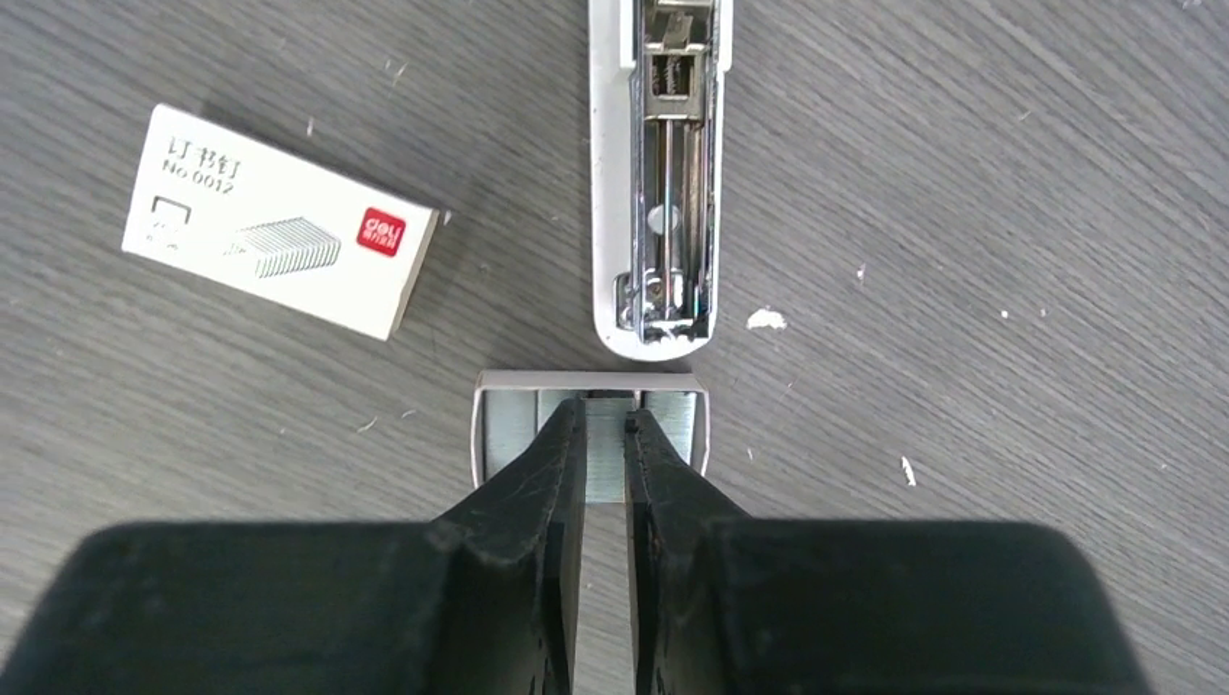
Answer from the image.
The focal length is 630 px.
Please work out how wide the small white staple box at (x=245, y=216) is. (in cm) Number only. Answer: 3.0
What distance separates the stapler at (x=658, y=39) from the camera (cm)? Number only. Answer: 11.6
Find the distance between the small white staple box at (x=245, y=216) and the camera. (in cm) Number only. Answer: 12.6
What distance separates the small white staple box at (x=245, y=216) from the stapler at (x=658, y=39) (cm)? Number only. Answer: 8.9
